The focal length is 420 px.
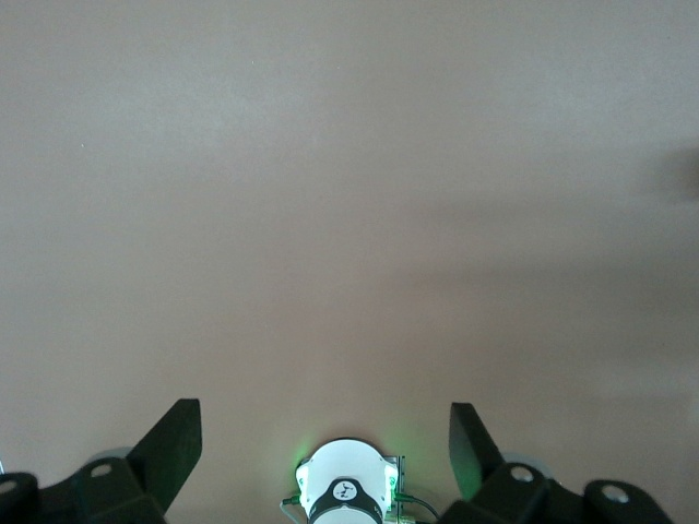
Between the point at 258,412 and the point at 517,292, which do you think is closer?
the point at 517,292

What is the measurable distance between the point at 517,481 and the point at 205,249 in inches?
25.45

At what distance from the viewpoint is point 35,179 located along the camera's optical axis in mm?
651

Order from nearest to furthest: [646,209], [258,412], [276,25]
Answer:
[276,25], [646,209], [258,412]

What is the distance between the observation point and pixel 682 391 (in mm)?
748

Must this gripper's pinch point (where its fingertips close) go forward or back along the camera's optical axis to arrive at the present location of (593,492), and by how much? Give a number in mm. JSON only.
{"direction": "back", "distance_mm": 67}

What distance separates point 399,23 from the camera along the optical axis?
59.1cm

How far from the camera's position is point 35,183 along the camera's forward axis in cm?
65.3

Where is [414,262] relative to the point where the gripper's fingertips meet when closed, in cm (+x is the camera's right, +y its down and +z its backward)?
(11.0, -6.9, -52.1)

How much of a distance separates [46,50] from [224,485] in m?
0.78

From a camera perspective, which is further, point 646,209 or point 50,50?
point 646,209

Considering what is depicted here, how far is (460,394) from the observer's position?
751 mm

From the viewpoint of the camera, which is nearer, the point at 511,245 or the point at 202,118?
the point at 202,118

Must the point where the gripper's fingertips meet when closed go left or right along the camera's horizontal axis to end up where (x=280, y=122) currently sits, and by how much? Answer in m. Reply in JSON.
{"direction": "left", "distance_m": 0.098}

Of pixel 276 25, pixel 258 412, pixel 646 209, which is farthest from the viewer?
pixel 258 412

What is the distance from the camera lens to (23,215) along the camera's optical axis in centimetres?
66.6

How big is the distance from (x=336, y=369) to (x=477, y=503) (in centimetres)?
66.2

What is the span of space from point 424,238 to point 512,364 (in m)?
0.28

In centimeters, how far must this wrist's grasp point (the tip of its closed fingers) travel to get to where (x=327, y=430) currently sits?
65.3

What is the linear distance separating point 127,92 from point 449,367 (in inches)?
26.44

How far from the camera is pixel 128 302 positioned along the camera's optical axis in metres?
0.70

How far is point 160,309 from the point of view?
0.71 metres

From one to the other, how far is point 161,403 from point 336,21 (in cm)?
69.4

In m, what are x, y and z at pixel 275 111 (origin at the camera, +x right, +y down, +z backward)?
(-0.114, -0.229, -0.624)

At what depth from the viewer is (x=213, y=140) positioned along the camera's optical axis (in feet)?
2.08

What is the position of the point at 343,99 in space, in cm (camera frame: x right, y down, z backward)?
(-1.4, -24.5, -61.9)

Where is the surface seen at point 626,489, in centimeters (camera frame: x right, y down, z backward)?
(6.2, 5.1, -9.6)
